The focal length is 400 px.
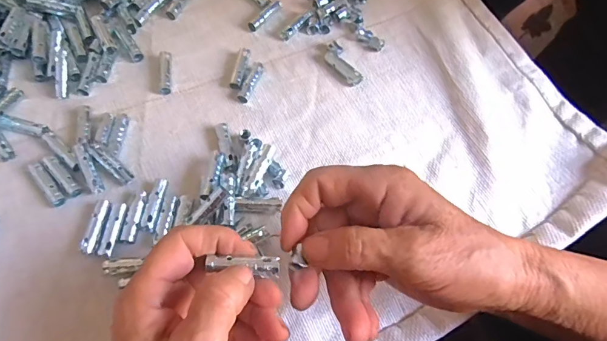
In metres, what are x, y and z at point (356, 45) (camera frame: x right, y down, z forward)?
(0.047, -0.116, 0.376)

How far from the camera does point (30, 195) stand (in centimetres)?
27.5

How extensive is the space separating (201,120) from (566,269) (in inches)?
10.08

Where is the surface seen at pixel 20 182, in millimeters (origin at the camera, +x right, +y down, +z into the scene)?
(-211, 9, 277)

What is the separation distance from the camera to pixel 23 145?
0.287m

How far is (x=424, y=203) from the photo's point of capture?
0.676ft

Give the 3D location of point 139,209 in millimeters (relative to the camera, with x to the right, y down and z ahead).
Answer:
(-118, 28, 275)

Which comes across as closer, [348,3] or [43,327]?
[43,327]

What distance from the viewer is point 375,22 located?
39.2 cm

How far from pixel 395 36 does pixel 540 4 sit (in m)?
0.897

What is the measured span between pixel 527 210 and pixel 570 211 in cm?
2.8

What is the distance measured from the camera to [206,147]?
1.021 feet

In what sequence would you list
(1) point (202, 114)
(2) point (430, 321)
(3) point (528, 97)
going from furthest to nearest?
(3) point (528, 97)
(1) point (202, 114)
(2) point (430, 321)

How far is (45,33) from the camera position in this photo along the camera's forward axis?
1.039 feet

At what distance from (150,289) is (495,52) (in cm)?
36.3

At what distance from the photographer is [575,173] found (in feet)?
1.125

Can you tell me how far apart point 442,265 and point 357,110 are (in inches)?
7.17

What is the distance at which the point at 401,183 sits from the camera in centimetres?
21.2

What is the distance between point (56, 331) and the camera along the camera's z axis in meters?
0.241

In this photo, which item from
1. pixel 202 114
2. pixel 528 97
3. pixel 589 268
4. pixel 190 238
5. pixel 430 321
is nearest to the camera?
pixel 190 238

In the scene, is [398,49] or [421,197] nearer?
[421,197]

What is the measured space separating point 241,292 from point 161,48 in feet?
0.830
